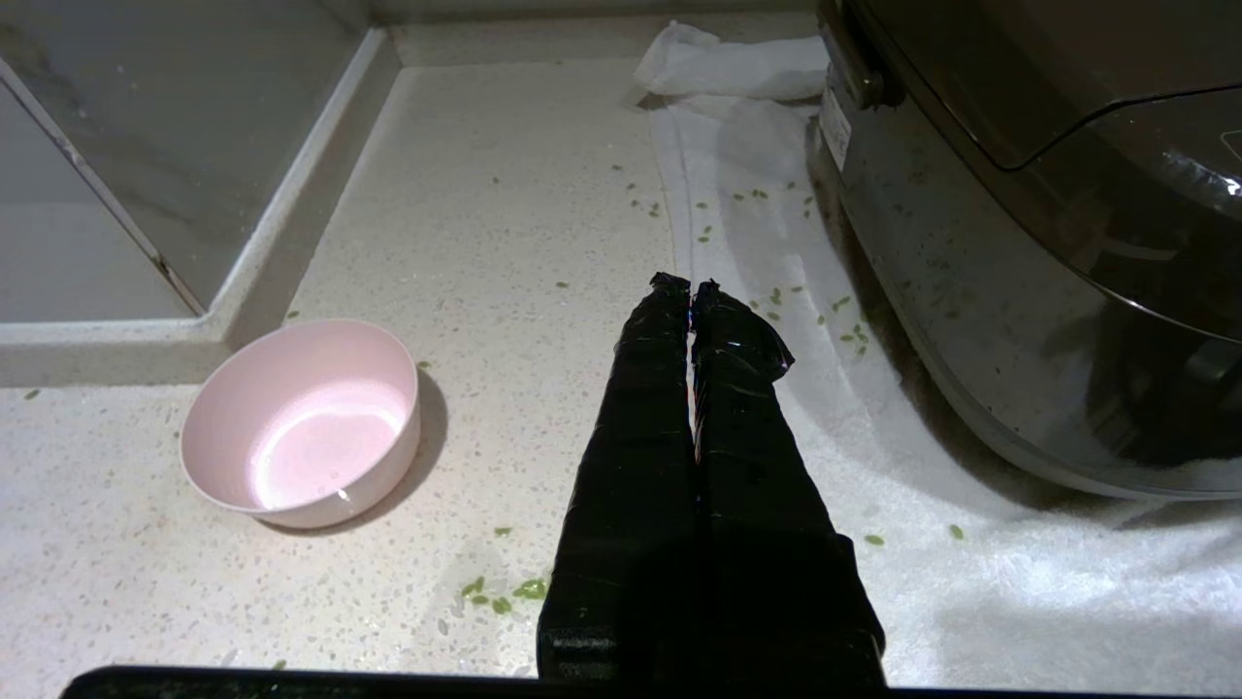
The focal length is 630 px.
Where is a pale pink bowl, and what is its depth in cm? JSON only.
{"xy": [299, 433], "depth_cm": 33.9}
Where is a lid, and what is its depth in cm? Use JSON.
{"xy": [1029, 64], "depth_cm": 23.7}
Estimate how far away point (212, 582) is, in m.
0.313
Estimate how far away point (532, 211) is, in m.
0.435
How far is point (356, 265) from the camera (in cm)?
40.4
